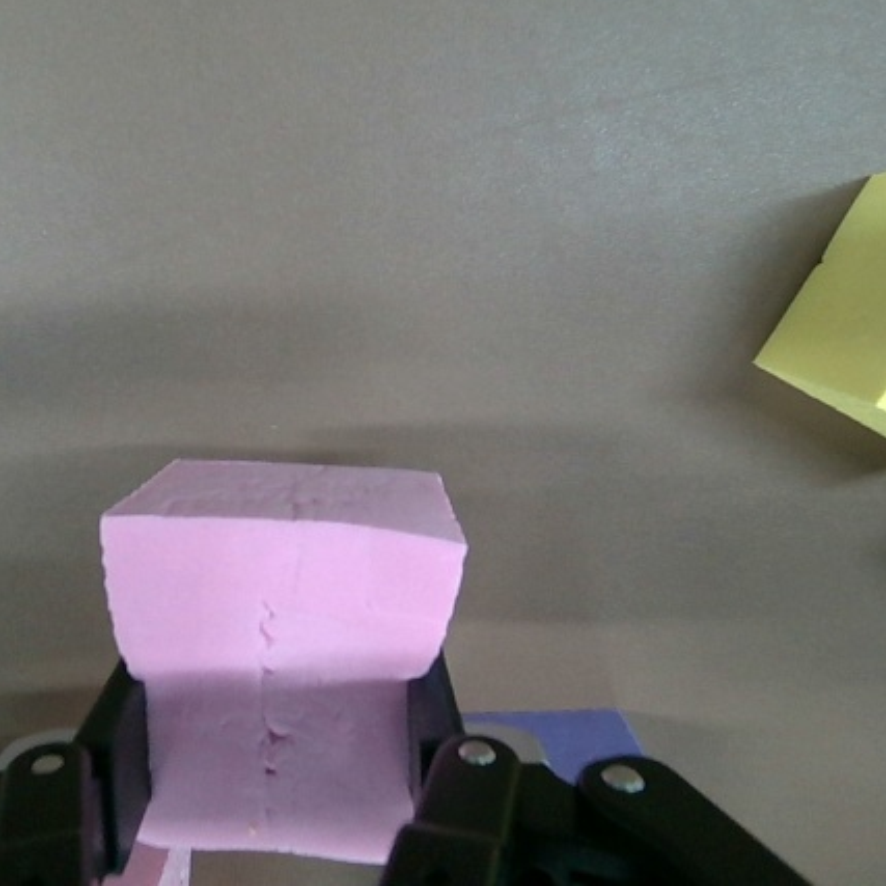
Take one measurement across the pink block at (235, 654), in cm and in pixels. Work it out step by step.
Physical span ≈ 5.2 cm
Edge pixels: (120, 646), (426, 669)
Apparent span = sqrt((426 - 120)^2 + (669 - 646)^2) = 307 px
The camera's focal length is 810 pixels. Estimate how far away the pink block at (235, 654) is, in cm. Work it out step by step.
Depth = focal length * physical span / apparent span = 810 * 5.2 / 307 = 13.7 cm
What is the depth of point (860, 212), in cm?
22.2
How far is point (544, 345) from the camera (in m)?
0.236
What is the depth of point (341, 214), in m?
0.231
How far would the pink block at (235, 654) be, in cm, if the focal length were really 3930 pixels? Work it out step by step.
Depth = focal length * physical span / apparent span = 3930 * 5.2 / 307 = 66.6 cm
